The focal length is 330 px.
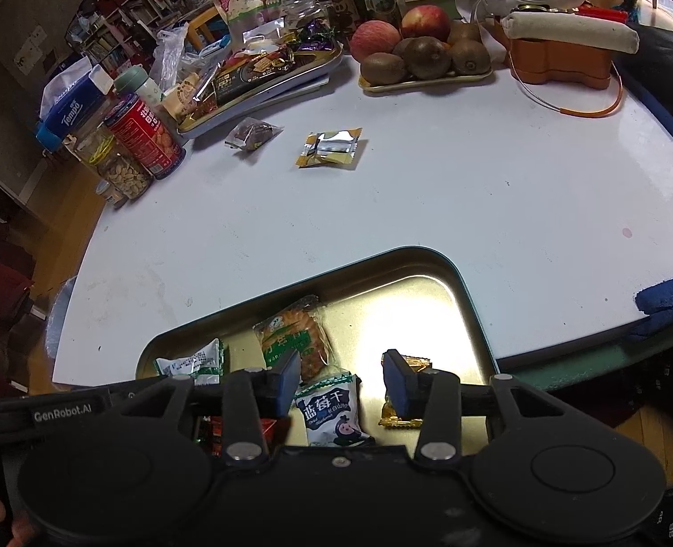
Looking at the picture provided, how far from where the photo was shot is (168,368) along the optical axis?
24.8 centimetres

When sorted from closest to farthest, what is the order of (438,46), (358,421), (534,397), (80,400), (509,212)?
(534,397)
(80,400)
(358,421)
(509,212)
(438,46)

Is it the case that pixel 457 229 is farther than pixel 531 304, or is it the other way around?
pixel 457 229

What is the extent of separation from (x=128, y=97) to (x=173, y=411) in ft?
1.845

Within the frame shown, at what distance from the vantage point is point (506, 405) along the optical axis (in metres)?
0.071

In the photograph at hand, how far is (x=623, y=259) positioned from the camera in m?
0.201

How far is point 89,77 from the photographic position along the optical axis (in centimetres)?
38.1

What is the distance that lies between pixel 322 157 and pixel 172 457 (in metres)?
0.353

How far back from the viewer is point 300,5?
0.512 metres

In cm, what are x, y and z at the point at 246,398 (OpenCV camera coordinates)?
(-2.3, 3.2, 7.7)

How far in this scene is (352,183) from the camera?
0.344 m

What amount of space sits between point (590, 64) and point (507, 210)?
27.8 cm

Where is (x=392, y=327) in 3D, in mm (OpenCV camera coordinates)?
(43, 41, 246)

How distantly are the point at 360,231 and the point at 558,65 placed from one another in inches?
13.89

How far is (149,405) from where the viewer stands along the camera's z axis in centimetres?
7.3

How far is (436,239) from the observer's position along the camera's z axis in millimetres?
277

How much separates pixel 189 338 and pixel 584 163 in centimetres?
43.5

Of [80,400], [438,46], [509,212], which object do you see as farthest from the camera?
[438,46]

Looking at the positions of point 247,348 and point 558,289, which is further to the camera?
point 247,348

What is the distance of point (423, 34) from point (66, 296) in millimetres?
914

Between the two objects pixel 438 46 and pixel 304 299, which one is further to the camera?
pixel 438 46

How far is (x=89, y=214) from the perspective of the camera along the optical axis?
141.2cm

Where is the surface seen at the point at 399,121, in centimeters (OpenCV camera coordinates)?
(7.6, -18.4, 36.9)
